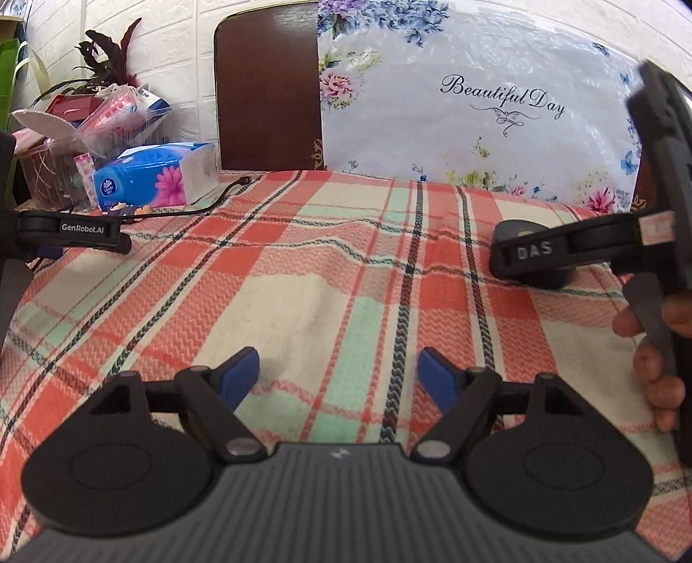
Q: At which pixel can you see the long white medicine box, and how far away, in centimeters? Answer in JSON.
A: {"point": null, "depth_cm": null}
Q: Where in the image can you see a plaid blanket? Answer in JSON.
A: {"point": [302, 276]}
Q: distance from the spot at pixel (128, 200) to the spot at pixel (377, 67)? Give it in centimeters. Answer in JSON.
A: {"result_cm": 33.7}
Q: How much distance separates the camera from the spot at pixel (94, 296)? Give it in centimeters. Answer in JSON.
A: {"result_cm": 19.0}
